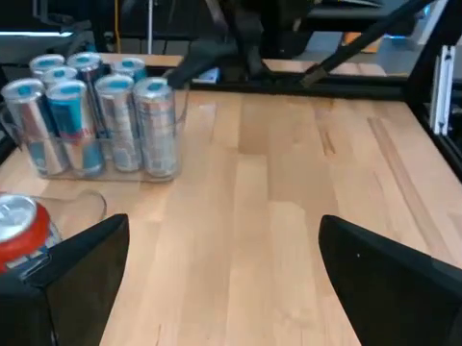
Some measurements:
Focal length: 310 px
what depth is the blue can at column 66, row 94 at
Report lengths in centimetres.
39.2 cm.
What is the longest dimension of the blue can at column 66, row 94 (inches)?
5.3 in.
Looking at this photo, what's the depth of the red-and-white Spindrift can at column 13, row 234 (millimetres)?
252 mm.
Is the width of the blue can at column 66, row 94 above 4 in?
No.
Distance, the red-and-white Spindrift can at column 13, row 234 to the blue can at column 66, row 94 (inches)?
8.1 in.
